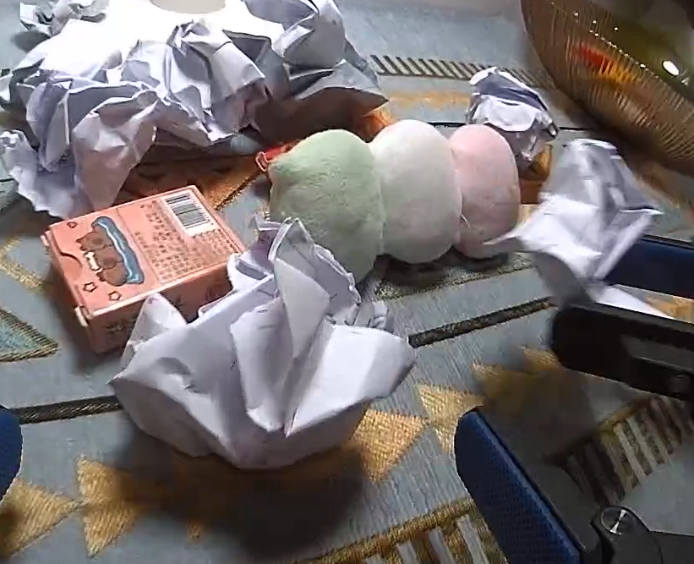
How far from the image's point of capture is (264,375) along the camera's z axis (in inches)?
3.92

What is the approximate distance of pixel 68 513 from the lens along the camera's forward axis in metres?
0.11

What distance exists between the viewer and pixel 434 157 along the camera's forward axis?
0.587ft

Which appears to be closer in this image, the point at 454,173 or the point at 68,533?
the point at 68,533

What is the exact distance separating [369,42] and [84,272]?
0.29m

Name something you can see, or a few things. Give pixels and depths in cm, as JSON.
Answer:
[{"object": "pink box", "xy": [139, 260], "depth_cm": 14.5}, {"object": "tilted woven basket", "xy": [620, 90], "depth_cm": 31.5}, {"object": "crumpled paper ball", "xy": [265, 361], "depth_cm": 10.0}]

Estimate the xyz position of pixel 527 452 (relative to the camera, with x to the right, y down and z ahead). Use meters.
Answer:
(0.037, 0.033, 0.096)

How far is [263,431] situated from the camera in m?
0.10

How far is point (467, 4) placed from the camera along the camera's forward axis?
45.1 centimetres

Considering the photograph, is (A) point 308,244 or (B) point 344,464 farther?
(B) point 344,464

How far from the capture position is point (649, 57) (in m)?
0.42

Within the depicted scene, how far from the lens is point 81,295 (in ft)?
0.43

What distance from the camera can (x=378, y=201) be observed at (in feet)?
0.57

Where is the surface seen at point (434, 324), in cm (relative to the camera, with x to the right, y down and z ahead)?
(3.2, 1.5, 18.8)

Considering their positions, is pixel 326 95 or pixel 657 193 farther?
pixel 657 193

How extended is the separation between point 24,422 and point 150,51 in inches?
5.83

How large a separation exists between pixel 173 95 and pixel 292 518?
147 millimetres

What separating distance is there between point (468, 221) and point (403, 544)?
0.12 metres
